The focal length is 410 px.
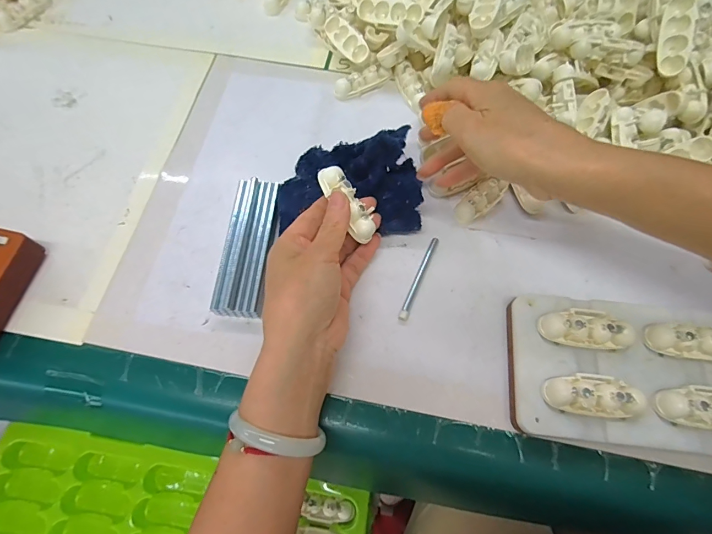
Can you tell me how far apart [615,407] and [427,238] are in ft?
0.586

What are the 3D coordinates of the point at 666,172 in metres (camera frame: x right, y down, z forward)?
(0.163, -0.049, 0.215)

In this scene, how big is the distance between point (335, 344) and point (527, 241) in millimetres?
195

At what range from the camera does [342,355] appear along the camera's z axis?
0.310 m

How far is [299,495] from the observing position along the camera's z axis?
25.5 centimetres

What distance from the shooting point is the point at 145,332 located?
316mm

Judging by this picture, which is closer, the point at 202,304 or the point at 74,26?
the point at 202,304

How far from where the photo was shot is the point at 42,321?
1.044 feet

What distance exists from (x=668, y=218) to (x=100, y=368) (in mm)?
385

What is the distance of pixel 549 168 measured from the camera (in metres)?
0.229

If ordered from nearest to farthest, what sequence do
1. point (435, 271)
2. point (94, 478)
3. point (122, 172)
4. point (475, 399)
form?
point (475, 399)
point (435, 271)
point (122, 172)
point (94, 478)

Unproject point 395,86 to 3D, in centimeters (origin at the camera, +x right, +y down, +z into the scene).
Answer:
(4.1, -18.4, 41.9)

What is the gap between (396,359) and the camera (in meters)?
0.308

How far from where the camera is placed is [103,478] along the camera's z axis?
1.439ft

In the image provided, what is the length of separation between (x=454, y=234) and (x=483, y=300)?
2.41 inches

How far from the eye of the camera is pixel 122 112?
1.330 feet

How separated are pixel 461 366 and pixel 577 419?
8.2 cm

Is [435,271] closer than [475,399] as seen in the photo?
No

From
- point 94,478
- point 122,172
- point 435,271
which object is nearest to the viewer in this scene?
point 435,271

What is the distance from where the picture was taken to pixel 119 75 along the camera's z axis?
42.5cm

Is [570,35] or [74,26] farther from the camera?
[74,26]

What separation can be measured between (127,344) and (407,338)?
214 millimetres

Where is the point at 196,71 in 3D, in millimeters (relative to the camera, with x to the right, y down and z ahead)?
(-166, -203, 427)
